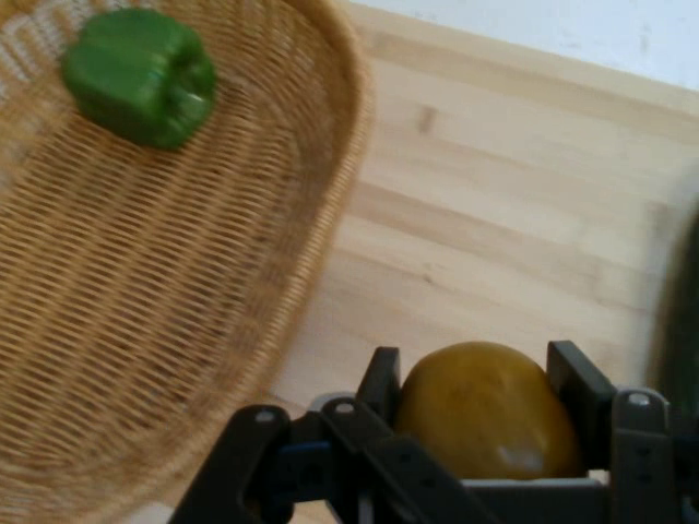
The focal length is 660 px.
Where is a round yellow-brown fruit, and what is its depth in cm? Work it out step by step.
Position in the image: (487, 411)
Endpoints: (398, 409), (565, 409)
Size in pixels = 565 - 398 = 167 px
Real size: about 4.0 cm
Distance from the camera = focal length * real size / size in pixels = 660 * 4.0 / 167 = 15.8 cm
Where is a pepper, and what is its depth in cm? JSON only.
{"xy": [142, 74], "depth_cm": 36.2}
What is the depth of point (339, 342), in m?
0.364
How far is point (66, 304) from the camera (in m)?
0.372
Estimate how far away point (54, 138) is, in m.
0.419
